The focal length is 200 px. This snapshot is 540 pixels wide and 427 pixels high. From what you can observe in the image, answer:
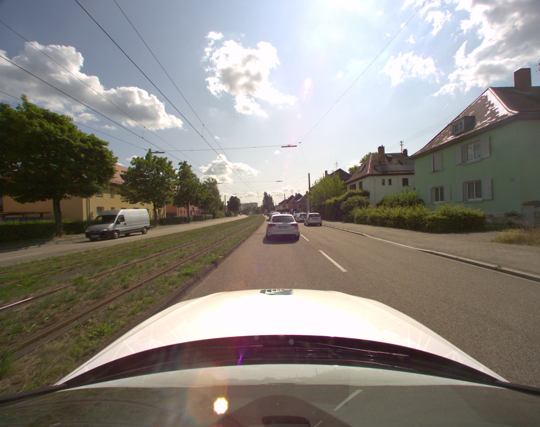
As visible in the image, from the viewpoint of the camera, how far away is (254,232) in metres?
16.1

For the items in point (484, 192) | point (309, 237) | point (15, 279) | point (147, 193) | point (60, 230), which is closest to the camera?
point (15, 279)

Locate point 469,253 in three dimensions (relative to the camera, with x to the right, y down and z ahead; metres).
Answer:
(6.48, 1.35, 6.70)

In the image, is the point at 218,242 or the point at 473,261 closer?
the point at 473,261

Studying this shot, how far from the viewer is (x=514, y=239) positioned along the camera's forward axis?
8.12m

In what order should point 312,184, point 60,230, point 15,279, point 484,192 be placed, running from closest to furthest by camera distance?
1. point 15,279
2. point 484,192
3. point 60,230
4. point 312,184

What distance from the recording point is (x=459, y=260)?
615 centimetres

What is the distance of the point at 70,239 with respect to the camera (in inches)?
671

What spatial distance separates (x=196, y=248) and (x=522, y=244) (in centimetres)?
1262

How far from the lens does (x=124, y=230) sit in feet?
56.5

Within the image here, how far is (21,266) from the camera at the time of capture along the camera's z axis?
608 centimetres

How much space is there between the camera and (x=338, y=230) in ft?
55.3

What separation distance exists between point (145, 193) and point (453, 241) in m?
37.8

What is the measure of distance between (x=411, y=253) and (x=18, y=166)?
23.2 m

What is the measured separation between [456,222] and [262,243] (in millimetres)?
11938

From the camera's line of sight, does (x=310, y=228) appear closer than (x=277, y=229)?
No

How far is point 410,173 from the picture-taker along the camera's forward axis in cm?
3093

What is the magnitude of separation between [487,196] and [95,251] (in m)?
23.4

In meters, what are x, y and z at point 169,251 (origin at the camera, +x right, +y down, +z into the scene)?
(-3.98, 1.49, 7.68)

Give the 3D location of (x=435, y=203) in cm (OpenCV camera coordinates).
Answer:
(1531, -84, 1916)

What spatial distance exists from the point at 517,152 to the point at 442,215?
615cm

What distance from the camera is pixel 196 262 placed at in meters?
5.75

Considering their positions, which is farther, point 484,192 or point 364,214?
point 364,214
